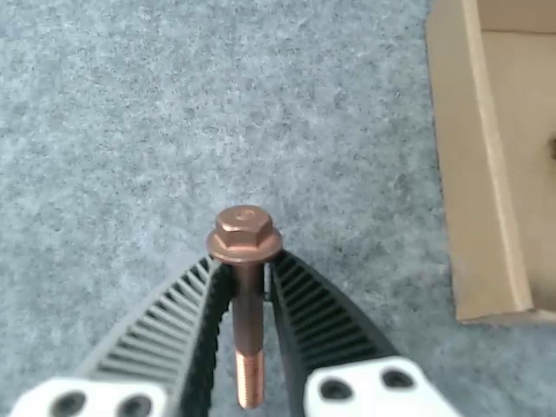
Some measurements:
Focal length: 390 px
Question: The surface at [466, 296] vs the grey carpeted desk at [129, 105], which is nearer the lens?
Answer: surface at [466, 296]

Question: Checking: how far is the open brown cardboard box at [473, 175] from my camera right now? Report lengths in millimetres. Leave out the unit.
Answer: 141

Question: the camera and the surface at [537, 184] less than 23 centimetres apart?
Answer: Yes.

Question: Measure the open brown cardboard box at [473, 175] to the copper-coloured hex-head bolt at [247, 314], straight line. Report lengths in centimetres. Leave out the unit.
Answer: 9.4

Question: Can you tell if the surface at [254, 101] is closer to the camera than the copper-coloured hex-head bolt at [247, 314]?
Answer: No.

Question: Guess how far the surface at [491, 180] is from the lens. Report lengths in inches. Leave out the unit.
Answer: 5.1

